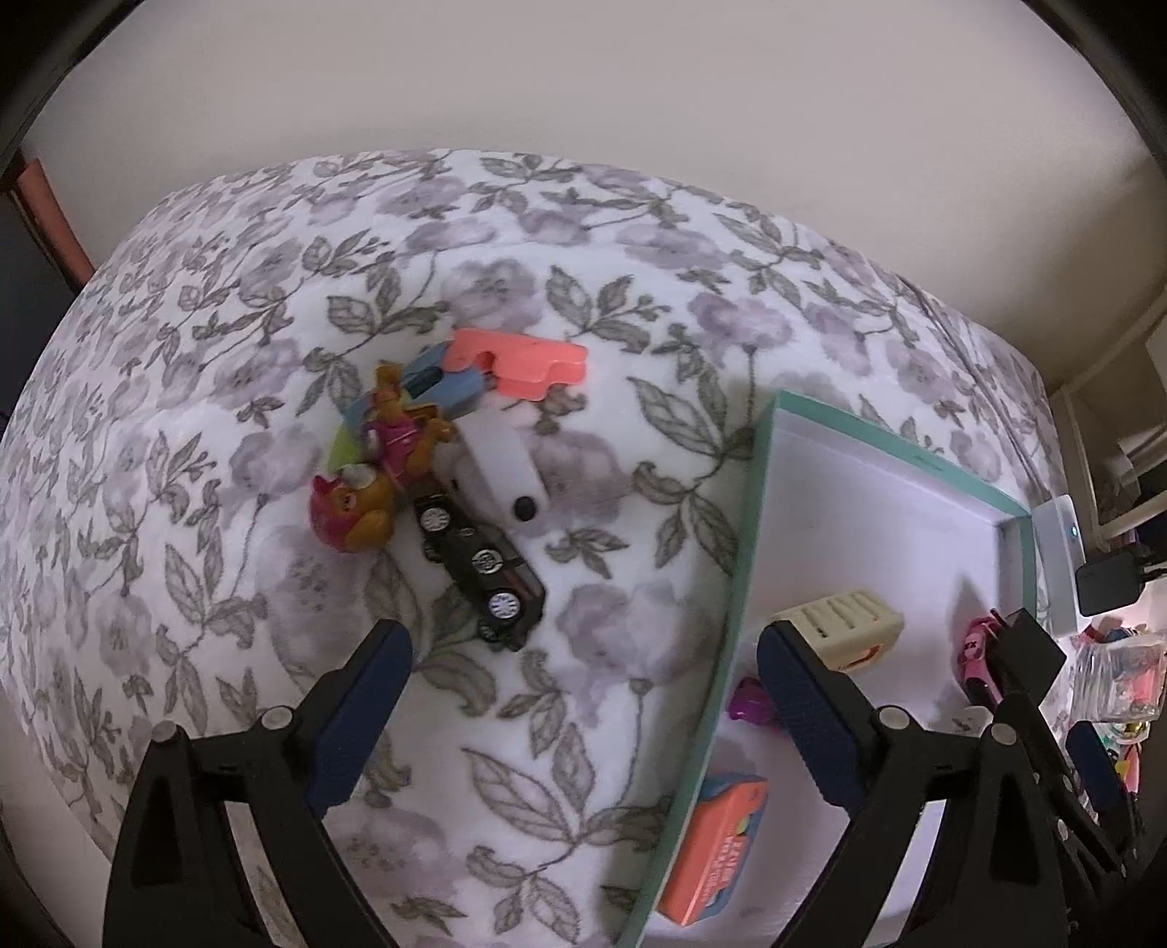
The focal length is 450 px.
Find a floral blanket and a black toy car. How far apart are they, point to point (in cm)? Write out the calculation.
Floral blanket: pixel (475, 782), depth ≈ 16.0 cm
Black toy car: pixel (483, 564), depth ≈ 16.4 cm
Gap across the image ≈ 9.6 cm
Depth gap = 16.4 - 16.0 = 0.4 cm
Distance = √(gap across the image² + depth gap²) = √(9.6² + 0.4²) = 9.6 cm
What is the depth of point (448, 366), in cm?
20.6
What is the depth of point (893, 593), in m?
0.196
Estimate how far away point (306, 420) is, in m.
0.213
